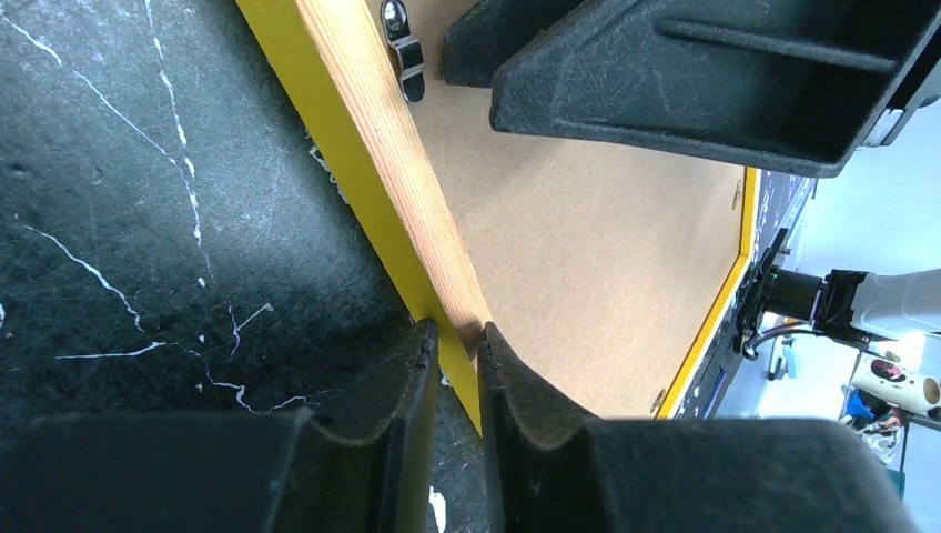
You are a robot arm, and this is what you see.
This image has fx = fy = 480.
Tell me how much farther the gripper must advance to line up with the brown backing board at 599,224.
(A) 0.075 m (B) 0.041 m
A
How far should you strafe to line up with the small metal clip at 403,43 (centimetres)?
1.1 cm to the left.
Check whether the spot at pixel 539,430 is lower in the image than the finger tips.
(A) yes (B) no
A
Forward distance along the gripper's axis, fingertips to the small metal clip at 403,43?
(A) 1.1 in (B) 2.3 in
A
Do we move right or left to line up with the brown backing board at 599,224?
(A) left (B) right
B
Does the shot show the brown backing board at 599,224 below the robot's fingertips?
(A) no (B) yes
A
